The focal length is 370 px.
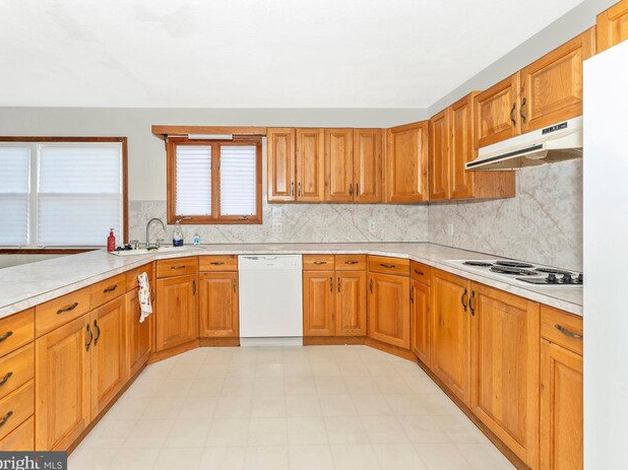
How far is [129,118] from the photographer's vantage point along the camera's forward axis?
4024 mm

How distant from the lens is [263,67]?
295 cm

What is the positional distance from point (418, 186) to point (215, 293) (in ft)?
7.16

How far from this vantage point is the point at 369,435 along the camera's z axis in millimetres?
2105

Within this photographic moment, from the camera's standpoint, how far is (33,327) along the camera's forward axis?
156 centimetres

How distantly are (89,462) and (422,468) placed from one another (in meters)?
1.66

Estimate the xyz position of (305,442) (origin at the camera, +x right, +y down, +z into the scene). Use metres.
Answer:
(-0.05, 1.14, 2.05)

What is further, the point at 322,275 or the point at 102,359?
the point at 322,275

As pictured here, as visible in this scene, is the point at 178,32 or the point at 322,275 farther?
the point at 322,275

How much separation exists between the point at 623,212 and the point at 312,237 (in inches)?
127

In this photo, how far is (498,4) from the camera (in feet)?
6.91

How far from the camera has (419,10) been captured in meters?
2.15

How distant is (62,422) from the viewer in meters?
1.77

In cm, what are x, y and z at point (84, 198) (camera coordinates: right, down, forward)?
(-249, -40, 405)

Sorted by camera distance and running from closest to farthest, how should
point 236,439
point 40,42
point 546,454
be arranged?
1. point 546,454
2. point 236,439
3. point 40,42

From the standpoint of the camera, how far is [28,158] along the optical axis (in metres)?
4.01

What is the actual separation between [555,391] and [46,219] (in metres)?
4.69

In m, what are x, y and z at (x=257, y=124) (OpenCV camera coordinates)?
(-0.62, -1.22, 4.09)

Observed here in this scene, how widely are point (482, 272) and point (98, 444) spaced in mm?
2307

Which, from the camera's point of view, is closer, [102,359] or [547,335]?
[547,335]

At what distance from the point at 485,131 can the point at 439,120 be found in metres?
0.75

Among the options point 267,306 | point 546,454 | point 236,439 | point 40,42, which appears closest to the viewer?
point 546,454

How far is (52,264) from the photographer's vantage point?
7.93 feet
